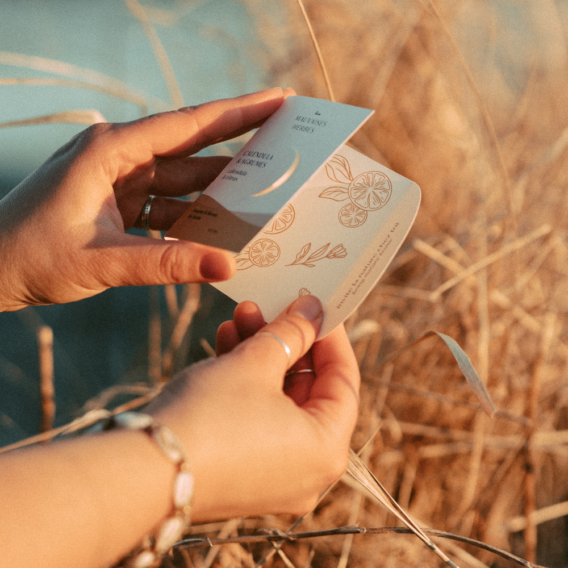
How long do you think the silver ring at [146, 213] is?
1.8 cm
